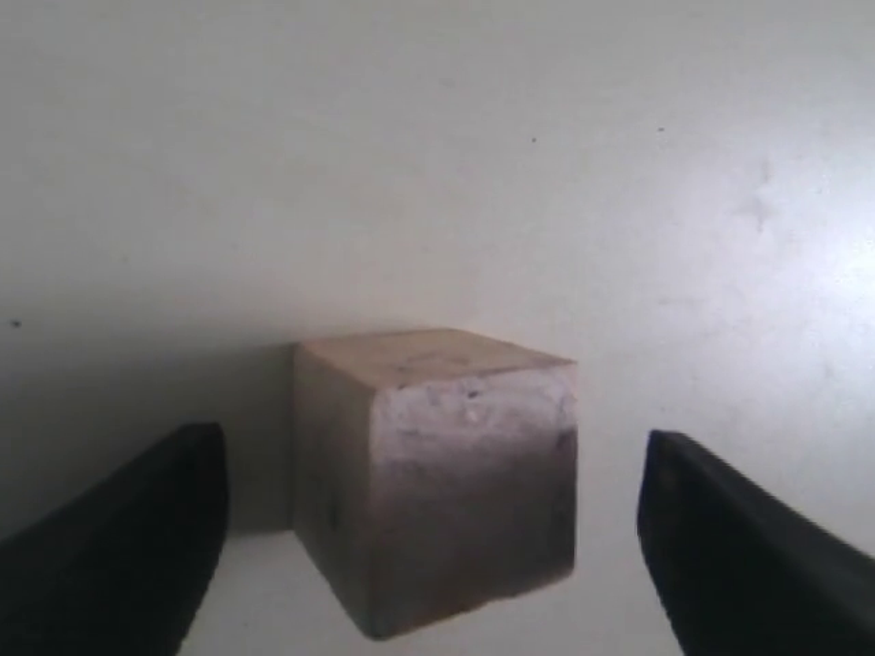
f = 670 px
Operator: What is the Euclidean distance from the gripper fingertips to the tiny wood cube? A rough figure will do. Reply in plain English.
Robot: Distance from the fingertips to the tiny wood cube: 18 mm.
